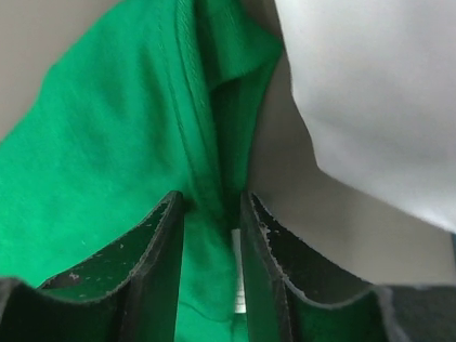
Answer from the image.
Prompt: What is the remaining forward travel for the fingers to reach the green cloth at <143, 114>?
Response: 0.4 inches or so.

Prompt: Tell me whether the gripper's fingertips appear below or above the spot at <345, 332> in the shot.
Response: In the shot, the gripper's fingertips are above the spot at <345, 332>.

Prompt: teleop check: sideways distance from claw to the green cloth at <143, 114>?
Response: Looks like 0.8 inches left.

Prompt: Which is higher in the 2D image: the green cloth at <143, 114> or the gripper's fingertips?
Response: The green cloth at <143, 114> is higher in the 2D image.

